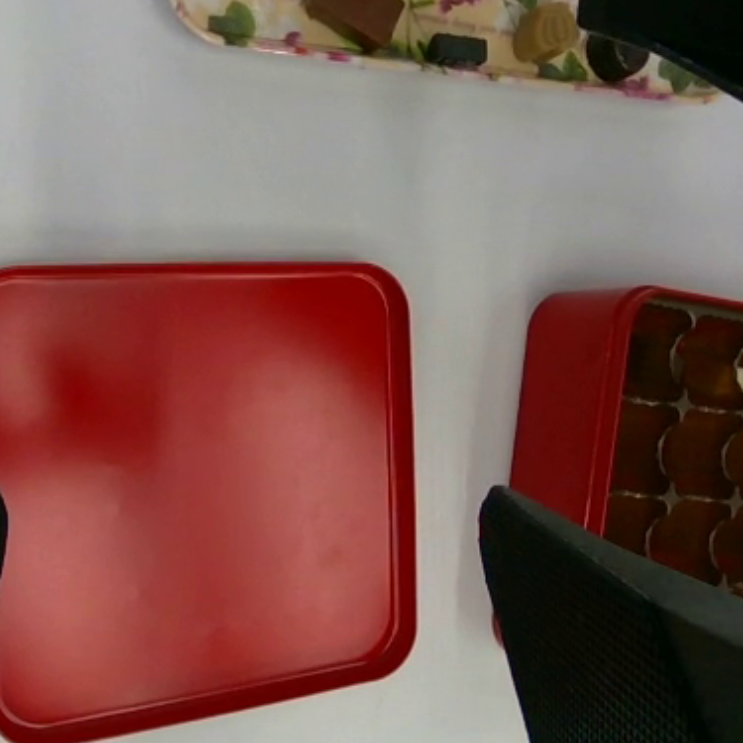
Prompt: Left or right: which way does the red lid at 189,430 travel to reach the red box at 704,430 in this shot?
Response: right

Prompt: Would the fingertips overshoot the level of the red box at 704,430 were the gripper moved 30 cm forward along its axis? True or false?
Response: true

